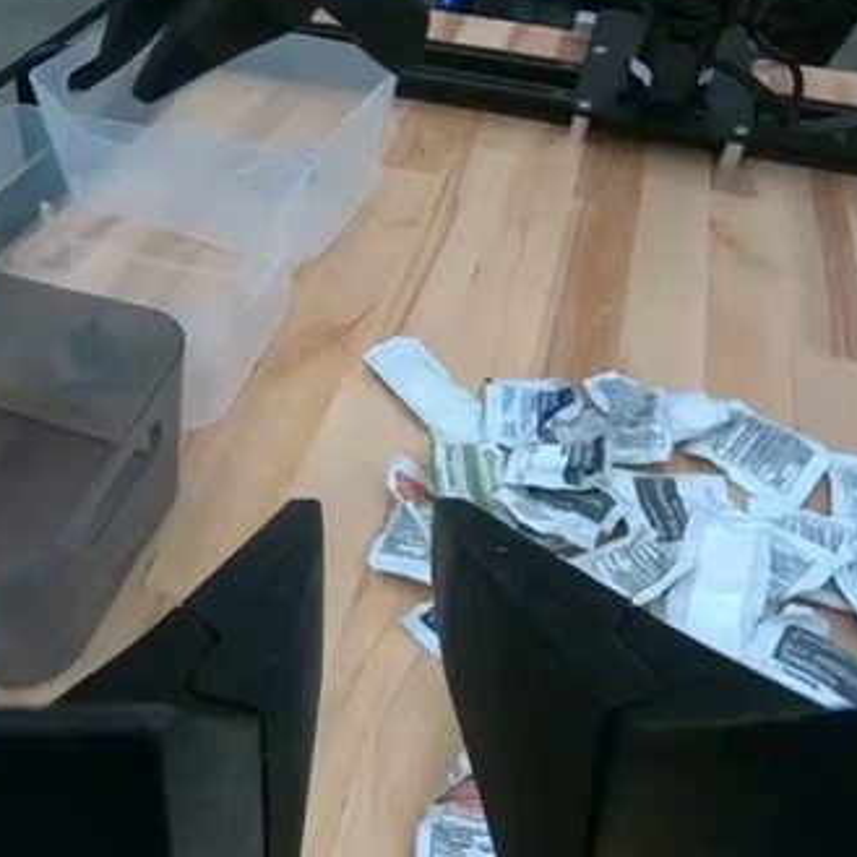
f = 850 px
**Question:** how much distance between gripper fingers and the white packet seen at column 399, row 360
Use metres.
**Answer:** 0.34

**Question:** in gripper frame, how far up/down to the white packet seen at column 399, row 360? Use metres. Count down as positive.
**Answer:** 0.08

